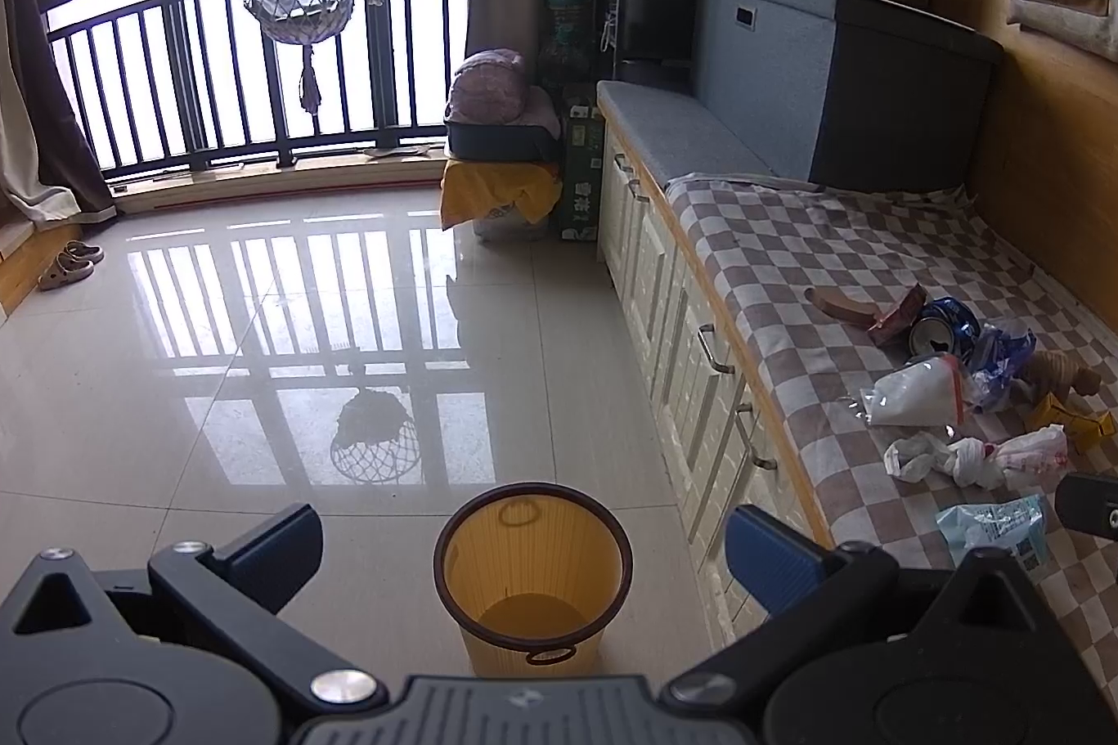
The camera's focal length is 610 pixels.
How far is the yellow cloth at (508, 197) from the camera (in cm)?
179.8
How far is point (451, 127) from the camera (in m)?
1.680
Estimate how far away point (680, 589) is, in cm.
97.0
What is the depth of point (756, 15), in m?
0.980
